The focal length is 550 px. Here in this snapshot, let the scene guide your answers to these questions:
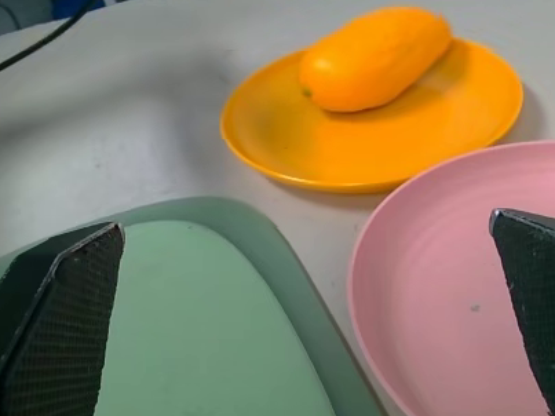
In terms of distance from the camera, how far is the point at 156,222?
314mm

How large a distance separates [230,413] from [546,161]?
0.668ft

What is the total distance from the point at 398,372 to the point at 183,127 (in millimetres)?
261

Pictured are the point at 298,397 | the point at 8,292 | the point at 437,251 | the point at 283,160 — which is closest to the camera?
the point at 8,292

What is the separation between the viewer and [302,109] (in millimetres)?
390

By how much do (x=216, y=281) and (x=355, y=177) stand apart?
10.6 cm

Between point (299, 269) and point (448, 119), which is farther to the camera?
point (448, 119)

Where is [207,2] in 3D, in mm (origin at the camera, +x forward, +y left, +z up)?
(626, 82, 240)

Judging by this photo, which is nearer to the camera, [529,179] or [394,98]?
[529,179]

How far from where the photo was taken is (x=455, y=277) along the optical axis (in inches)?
9.75

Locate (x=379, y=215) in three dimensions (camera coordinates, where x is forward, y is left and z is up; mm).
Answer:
(260, -48, -4)

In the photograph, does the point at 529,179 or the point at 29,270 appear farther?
the point at 529,179

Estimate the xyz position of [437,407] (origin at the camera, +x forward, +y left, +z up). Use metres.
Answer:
(0.202, -0.059, -0.073)

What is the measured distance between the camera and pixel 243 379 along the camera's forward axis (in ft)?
0.742

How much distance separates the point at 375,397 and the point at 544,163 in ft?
0.521

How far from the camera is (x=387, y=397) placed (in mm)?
212

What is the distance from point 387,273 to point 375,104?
0.500 ft

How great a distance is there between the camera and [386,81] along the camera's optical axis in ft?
1.164

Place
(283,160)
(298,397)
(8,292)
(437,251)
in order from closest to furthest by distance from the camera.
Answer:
1. (8,292)
2. (298,397)
3. (437,251)
4. (283,160)

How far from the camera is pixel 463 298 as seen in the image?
0.238 metres

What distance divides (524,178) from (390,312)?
4.39 inches

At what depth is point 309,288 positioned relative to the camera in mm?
257

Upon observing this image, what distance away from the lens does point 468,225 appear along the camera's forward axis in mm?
268
